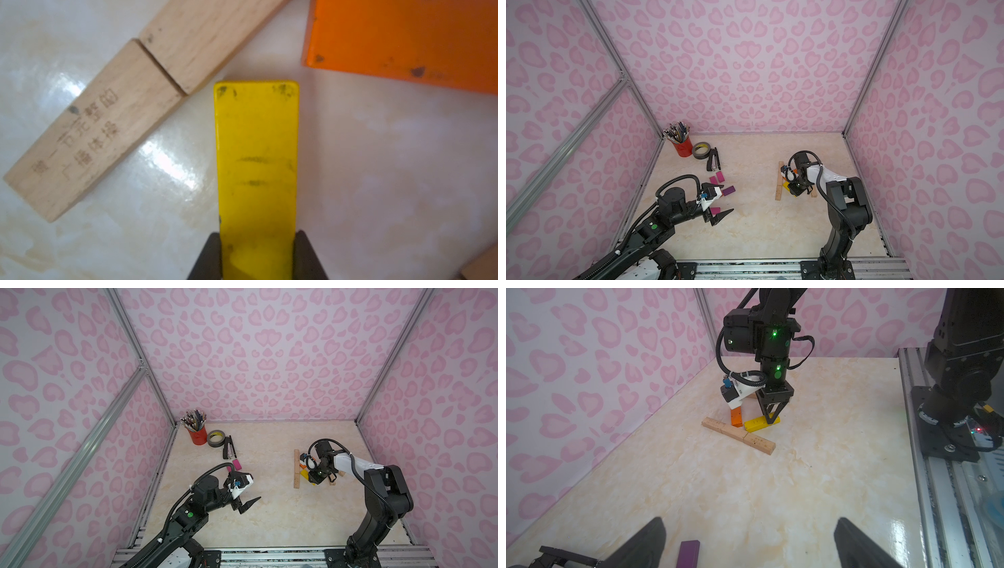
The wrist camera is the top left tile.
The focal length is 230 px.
the orange block @ x=437, y=32 left-right offset from the fingertips (centimetres):
6 to the right
pre-approach fingertip alignment for the yellow block @ x=257, y=158 (centimetres):
0 to the right, 4 up
fingers-to-orange block @ x=437, y=32 vertical offset, tool frame (centimetres):
8 up
